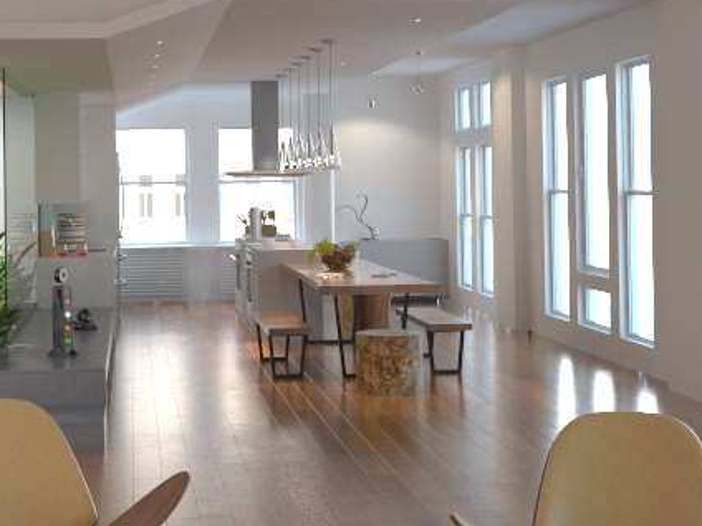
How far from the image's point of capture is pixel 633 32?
10956mm

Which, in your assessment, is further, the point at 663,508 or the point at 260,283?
the point at 260,283

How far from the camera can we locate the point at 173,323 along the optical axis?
15204 mm

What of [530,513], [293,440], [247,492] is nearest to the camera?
[530,513]

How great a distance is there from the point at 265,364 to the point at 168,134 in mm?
7008

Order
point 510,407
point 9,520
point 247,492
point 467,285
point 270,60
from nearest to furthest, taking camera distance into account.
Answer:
point 9,520 → point 247,492 → point 510,407 → point 270,60 → point 467,285

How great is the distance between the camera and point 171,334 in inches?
553

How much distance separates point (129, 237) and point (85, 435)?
10144mm

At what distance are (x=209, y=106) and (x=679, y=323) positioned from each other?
366 inches

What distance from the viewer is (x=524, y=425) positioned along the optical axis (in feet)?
28.7

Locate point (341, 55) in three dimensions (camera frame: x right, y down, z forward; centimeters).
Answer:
(-8, -178, 1248)

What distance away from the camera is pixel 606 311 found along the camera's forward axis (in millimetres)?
12052

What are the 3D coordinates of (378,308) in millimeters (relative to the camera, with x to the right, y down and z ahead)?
(241, 403, 13258)

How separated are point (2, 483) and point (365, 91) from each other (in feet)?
43.7

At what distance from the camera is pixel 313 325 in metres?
13.4

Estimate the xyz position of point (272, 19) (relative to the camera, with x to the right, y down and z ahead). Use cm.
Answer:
(-52, -161, 956)

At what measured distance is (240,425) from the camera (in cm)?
881

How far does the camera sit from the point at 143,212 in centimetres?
1807

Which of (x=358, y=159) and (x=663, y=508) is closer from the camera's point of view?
(x=663, y=508)

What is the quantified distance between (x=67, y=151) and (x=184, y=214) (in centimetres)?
537

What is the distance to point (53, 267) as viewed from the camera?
12.8 metres

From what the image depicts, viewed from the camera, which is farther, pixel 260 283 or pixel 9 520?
pixel 260 283

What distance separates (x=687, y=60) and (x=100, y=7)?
3878 mm
